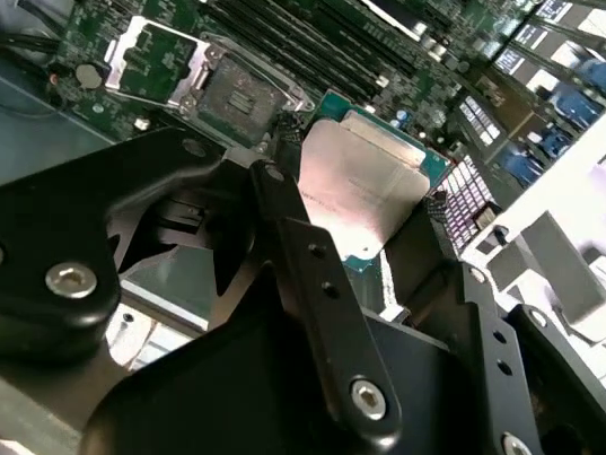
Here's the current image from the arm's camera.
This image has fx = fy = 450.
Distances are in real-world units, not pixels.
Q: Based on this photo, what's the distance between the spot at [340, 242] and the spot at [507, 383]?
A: Roughly 0.080 m.
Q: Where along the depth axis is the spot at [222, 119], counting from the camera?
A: Roughly 0.371 m.
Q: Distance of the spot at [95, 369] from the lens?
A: Roughly 0.065 m.
